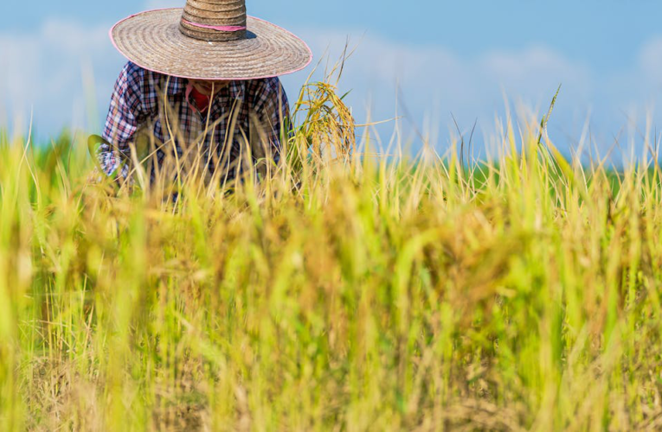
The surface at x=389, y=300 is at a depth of 1.66m.
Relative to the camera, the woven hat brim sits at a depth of 2.50m.
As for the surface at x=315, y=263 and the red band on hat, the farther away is the red band on hat.
